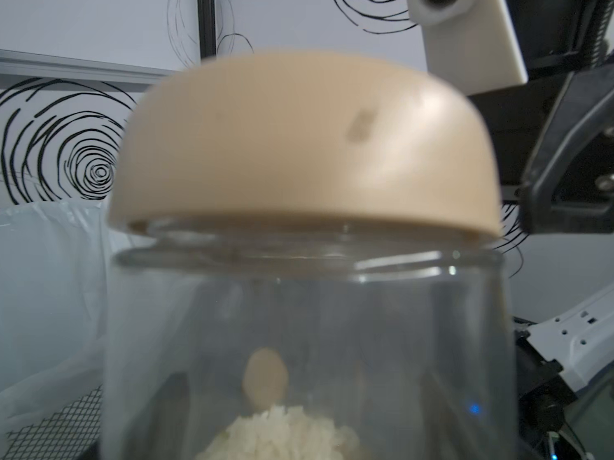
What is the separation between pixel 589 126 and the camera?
0.325 ft

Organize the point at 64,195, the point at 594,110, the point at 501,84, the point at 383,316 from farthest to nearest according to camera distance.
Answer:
the point at 64,195 → the point at 501,84 → the point at 594,110 → the point at 383,316

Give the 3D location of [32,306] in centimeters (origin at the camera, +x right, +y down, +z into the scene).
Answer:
(-29.4, 7.6, 29.0)

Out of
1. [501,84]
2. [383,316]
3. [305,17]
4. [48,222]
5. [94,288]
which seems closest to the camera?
[383,316]

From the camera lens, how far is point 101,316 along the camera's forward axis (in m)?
0.332

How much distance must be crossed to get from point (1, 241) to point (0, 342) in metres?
0.093

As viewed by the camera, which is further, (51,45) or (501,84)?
(51,45)

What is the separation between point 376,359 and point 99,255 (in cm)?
35.7

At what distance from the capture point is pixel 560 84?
123mm

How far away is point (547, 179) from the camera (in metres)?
0.092

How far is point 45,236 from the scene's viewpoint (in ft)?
0.959

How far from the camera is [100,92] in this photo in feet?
1.720

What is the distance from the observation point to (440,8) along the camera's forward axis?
144 millimetres

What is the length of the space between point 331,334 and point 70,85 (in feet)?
2.147

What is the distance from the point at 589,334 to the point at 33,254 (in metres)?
0.636

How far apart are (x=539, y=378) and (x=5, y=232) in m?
0.609

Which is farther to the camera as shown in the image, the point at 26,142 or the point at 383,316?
the point at 26,142

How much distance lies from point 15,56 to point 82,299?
351mm

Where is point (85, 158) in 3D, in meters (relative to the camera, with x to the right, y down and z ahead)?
(-0.430, -0.130, 0.528)

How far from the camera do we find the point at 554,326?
357mm

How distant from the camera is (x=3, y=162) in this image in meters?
0.426

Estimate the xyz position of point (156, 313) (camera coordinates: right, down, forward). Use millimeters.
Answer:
(-32, 17, 58)
